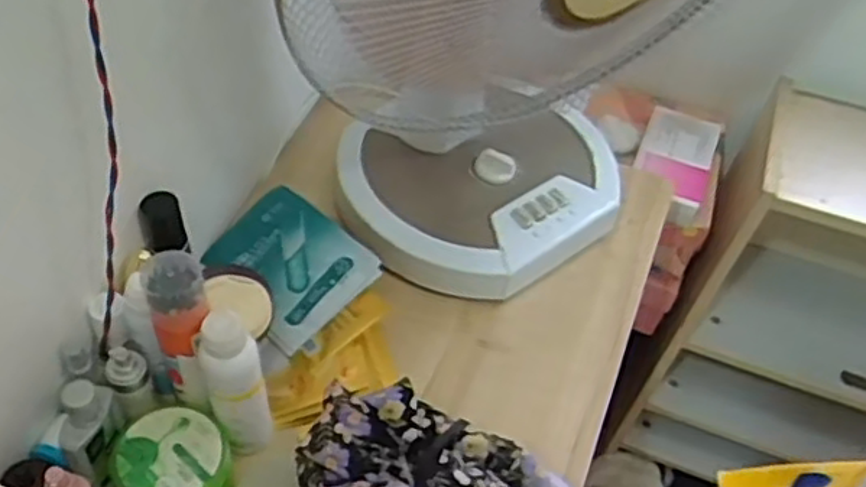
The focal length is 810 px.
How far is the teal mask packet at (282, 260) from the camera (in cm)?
86.5
